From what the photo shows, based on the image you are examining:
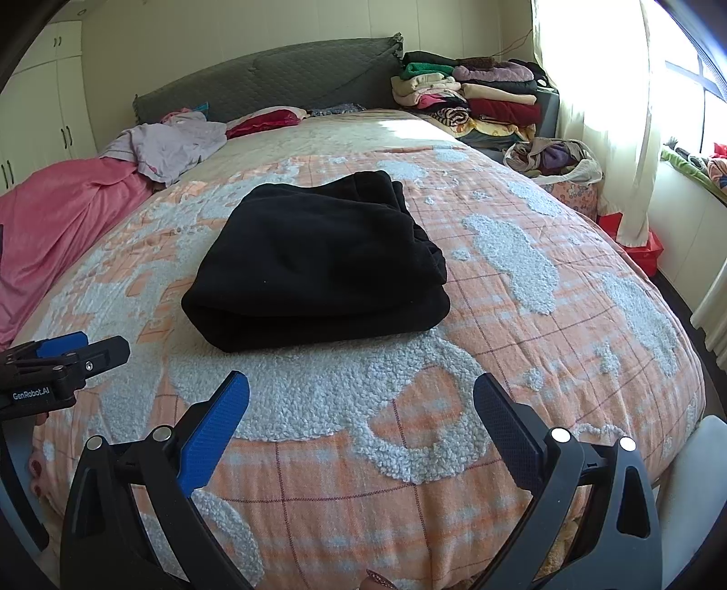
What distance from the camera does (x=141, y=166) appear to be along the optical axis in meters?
0.62

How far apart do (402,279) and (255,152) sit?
0.91 meters

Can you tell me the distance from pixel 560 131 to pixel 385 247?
6.149ft

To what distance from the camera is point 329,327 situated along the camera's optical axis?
196 mm

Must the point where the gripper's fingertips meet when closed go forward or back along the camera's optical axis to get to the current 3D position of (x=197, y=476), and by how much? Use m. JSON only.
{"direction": "back", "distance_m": 0.070}

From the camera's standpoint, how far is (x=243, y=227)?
0.22 metres

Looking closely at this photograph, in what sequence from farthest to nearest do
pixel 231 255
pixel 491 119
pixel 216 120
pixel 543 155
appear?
pixel 216 120
pixel 491 119
pixel 543 155
pixel 231 255

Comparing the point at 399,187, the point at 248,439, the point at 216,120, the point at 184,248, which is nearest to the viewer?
the point at 248,439

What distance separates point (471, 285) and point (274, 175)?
19.55 inches

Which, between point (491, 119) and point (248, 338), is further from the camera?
point (491, 119)

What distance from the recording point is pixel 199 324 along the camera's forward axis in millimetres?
182

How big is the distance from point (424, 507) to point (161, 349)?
247mm

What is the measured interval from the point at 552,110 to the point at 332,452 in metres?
2.01

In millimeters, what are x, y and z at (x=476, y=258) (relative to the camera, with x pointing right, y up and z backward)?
(119, 42, -269)

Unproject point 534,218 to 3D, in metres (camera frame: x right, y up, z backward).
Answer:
(0.252, 0.117, -0.338)

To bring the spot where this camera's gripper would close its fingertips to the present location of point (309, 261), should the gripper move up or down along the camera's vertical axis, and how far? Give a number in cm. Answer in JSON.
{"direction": "up", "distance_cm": 6.3}

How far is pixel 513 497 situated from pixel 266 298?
0.675ft

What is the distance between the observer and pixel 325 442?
0.516 ft

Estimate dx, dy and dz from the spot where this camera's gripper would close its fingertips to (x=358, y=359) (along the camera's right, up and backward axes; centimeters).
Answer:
(-0.3, -0.7, -6.8)

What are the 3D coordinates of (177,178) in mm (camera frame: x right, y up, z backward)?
(-624, 408, -732)

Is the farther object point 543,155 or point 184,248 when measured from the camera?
point 543,155

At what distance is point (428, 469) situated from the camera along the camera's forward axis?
14.1 centimetres

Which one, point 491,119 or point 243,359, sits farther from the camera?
point 491,119

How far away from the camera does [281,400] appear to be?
0.17 m

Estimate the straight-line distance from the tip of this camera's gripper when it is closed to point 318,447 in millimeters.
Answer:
68

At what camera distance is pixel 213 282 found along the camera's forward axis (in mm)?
176

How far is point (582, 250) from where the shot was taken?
0.904 feet
